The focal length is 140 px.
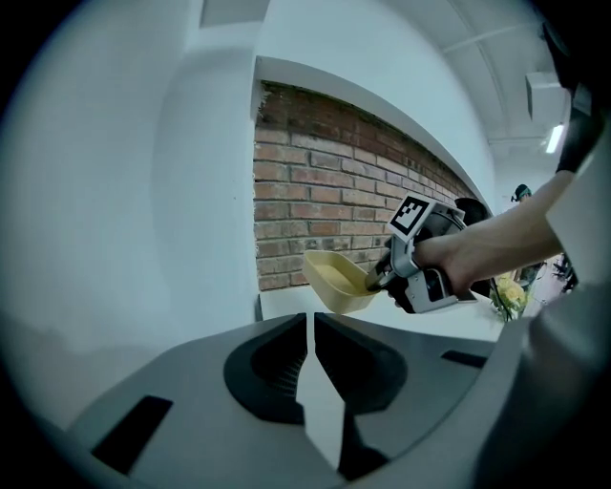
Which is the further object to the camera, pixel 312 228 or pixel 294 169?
pixel 312 228

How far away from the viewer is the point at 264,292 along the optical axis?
18.48 inches

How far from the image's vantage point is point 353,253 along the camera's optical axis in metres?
0.58

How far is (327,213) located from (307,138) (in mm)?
269

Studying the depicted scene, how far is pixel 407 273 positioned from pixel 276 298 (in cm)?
38.7

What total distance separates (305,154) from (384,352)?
51.3 centimetres

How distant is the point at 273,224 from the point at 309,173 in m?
0.21

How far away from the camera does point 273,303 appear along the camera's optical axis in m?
0.42

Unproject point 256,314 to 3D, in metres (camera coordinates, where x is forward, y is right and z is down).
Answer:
(0.381, -0.147, 0.209)

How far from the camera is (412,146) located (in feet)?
1.97

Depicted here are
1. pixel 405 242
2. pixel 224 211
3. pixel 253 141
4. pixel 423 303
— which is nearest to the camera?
pixel 423 303

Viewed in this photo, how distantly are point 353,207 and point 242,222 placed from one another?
414mm

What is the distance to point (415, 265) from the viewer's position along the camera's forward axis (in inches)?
6.11

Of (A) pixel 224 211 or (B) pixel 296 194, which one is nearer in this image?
(A) pixel 224 211

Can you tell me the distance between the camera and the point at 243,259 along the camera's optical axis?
1.049 ft

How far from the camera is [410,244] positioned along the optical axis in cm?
15.9

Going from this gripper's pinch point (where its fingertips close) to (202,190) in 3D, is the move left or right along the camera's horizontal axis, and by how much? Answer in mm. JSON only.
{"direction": "left", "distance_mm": 180}

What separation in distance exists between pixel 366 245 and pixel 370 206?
16.8 cm

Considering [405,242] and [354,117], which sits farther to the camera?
[354,117]

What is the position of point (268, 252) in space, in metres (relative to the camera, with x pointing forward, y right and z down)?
(0.457, -0.124, 0.032)

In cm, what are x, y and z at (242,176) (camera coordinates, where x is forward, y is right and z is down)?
(26.7, -13.4, -13.7)

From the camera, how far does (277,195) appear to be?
1.408 ft

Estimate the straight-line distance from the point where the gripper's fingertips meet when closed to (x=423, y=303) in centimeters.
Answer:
13.4

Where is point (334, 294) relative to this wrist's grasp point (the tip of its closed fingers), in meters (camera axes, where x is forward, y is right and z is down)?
(0.117, 0.037, 0.032)

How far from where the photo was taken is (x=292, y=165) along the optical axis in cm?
42.6

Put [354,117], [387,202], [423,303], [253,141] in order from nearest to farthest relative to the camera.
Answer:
1. [423,303]
2. [253,141]
3. [354,117]
4. [387,202]

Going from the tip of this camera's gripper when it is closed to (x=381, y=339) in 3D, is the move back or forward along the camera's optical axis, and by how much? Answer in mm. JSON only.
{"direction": "back", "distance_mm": 50}
